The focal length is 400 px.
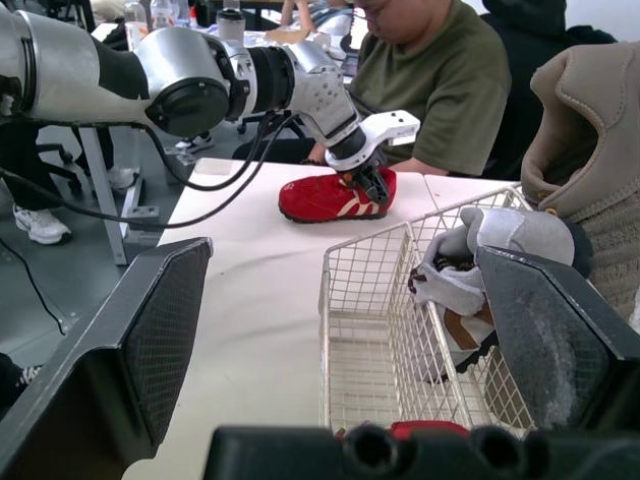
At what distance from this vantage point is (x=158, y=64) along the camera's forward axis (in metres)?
0.301

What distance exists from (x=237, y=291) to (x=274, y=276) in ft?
0.160

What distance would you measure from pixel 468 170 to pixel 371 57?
418mm

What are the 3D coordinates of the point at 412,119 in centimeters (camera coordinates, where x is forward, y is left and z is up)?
(49.4, -11.5, 15.0)

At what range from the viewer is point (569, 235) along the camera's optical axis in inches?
8.98

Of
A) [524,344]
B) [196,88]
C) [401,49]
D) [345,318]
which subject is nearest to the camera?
[524,344]

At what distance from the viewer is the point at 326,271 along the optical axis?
0.357m

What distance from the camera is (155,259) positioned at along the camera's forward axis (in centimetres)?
7.6

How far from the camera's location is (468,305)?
0.856 ft

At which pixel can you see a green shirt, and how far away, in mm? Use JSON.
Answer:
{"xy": [441, 87], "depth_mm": 880}

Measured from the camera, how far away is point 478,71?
83.6 centimetres

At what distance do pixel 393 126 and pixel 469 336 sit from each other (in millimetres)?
286

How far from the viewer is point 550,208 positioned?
0.843 ft

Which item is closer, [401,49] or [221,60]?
[221,60]

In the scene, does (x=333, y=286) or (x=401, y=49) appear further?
(x=401, y=49)

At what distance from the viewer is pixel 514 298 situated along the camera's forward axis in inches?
3.30

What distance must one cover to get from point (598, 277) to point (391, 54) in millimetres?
865

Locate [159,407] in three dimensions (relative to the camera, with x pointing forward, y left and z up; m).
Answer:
(0.069, 0.028, -0.029)
